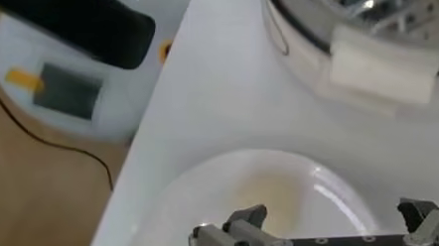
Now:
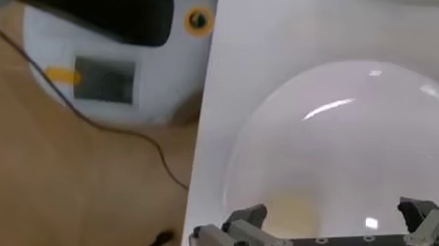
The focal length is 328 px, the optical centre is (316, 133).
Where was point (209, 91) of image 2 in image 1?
[135, 150]
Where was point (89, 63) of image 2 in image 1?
[56, 74]
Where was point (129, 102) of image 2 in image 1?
[88, 118]
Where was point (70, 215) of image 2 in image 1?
[0, 219]
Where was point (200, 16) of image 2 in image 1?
hidden
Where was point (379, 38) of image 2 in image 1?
[311, 126]
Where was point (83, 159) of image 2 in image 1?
[31, 162]
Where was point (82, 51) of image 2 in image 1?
[52, 60]
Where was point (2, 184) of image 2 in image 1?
out of view
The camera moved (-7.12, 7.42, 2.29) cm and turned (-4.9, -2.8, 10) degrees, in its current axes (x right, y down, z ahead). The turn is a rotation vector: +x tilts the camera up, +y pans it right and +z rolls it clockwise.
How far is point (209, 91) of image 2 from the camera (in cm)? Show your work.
Match in image 1: (135, 150)
Lens distortion: small
With the camera's turn undone = (135, 150) rotated by (4.9, 2.8, -10) degrees = (159, 151)
Disparity in y = 151 − 91 = 60 px
Pixels from centre = 151 − 133 = 18 px
Depth = (focal length × move down − pixels from centre × move ahead) / disparity = (328 × 7.42 − 18 × 2.29) / 60 = (2433.76 − 41.22) / 60 = 2392.54 / 60 = 39.9 cm
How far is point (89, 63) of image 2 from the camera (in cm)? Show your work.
Match in image 1: (56, 74)
Lens distortion: small
With the camera's turn undone = (56, 74) rotated by (4.9, 2.8, -10) degrees = (70, 91)
Disparity in y = 91 − 63 = 28 px
Pixels from centre = 91 − 133 = -42 px
Depth = (focal length × move down − pixels from centre × move ahead) / disparity = (328 × 7.42 − (-42) × 2.29) / 28 = (2433.76 − (-96.18)) / 28 = 2529.94 / 28 = 90.4 cm
